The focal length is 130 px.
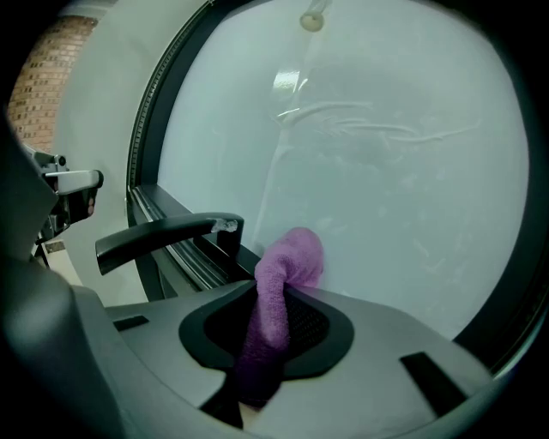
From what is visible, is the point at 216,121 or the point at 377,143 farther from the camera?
the point at 216,121

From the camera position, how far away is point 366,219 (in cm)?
11.0

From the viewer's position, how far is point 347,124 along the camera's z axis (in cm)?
10.3

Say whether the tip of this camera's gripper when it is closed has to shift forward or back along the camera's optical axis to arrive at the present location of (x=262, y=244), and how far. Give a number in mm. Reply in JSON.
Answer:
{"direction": "forward", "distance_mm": 63}

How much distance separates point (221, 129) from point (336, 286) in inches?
10.82

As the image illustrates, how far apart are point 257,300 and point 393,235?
13.6 centimetres

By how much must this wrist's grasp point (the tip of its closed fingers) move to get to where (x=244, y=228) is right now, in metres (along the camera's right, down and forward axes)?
(-0.035, -0.038, 0.072)

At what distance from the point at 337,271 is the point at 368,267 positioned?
0.034 meters

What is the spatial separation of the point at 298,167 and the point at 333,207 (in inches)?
2.18

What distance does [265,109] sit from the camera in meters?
0.138

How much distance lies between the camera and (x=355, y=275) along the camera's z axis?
4.79 inches

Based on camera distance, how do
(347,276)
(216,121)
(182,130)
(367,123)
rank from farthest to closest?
(182,130), (216,121), (347,276), (367,123)

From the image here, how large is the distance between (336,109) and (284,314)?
0.196 m

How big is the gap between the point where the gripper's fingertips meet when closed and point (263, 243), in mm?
65

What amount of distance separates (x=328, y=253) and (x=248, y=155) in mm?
155

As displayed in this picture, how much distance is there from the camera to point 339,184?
0.387 ft

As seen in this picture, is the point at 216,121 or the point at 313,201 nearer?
the point at 313,201

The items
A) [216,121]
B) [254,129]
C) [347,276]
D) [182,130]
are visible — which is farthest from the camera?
[182,130]

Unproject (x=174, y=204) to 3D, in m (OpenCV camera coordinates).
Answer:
(-0.224, -0.030, 0.247)

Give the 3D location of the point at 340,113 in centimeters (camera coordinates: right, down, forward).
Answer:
(6.8, -10.7, 10.3)

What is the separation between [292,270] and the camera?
103 mm

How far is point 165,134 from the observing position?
27.6cm

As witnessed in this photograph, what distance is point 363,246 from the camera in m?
0.115

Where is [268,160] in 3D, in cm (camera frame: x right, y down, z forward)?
(-0.8, -6.9, 14.8)

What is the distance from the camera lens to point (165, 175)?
28.5 cm

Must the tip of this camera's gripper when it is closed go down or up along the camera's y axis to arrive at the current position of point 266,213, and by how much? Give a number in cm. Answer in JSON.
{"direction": "up", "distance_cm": 5.8}
